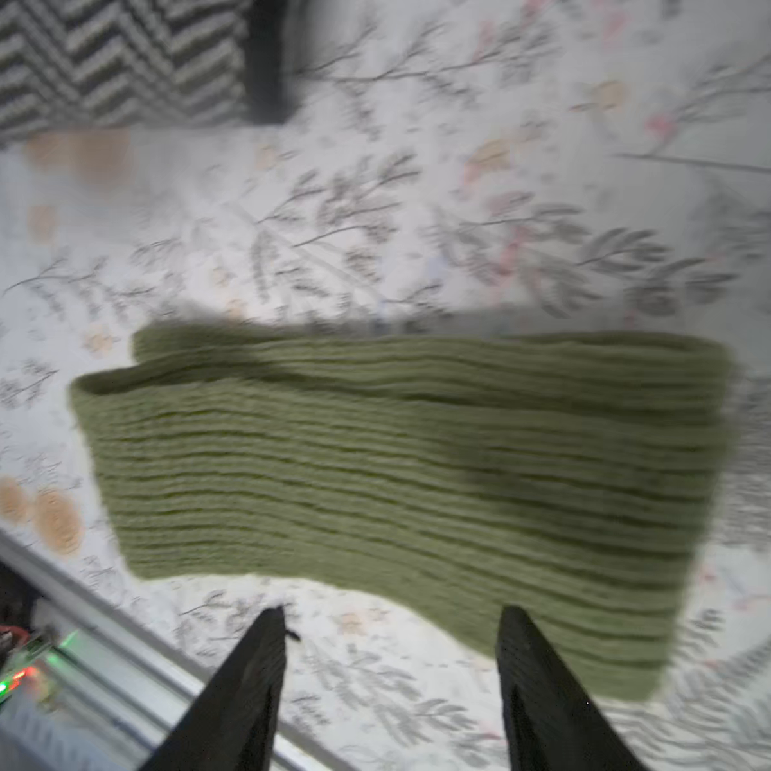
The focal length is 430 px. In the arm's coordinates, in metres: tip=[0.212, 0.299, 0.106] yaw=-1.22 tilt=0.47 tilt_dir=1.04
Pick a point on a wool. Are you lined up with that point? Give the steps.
Wool: at (459, 477)
Where the gripper would land: (446, 519)
Offset right in the picture ~ 0.004 m
Offset up in the picture ~ 0.013 m
Picture right, in the arm's axes = (cos(yaw), sin(yaw)) = (cos(-1.22), sin(-1.22)) = (0.344, -0.939)
Picture up, in the arm's axes = (-sin(yaw), cos(yaw)) = (0.939, 0.344)
Move = offset right * picture right + offset up * picture up = 0.004 * (0.344, -0.939) + 0.013 * (0.939, 0.344) = (0.014, 0.001) m
New position = tip + move = (0.212, 0.299) + (0.014, 0.001) = (0.226, 0.300) m
Distance to move = sqrt(0.014**2 + 0.001**2) = 0.014 m
Lined up (within 0.02 m)? 0.014 < 0.02, so yes
